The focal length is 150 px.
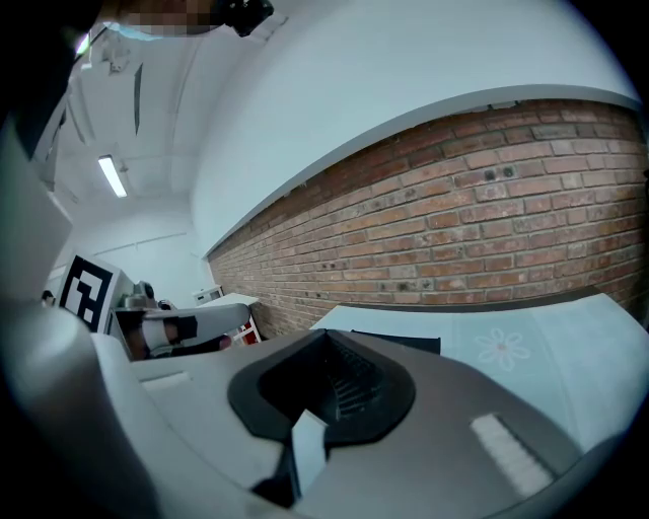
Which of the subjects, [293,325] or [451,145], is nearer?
[451,145]

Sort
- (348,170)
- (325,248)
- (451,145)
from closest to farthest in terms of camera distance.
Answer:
(451,145), (348,170), (325,248)

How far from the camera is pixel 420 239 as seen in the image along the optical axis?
500 mm

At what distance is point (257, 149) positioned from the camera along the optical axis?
742 millimetres

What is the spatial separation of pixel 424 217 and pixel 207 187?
222.5cm

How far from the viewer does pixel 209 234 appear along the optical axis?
72.11 inches

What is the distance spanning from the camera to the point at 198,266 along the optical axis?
9.457ft

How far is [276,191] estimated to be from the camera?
72.6 cm

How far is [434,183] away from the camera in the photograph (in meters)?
0.43

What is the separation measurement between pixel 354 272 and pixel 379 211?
296 millimetres

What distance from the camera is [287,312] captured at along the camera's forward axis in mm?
1174

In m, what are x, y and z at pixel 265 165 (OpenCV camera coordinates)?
(-0.341, -0.479, 0.728)

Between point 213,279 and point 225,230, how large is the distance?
8.501 ft

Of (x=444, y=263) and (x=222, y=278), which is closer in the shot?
(x=444, y=263)

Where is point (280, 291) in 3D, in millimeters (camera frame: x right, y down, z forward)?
(-379, 298, 1164)

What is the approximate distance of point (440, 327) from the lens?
0.38 m

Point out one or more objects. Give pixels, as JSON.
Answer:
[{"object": "black box", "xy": [401, 342]}]

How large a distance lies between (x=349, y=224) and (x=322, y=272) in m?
0.31
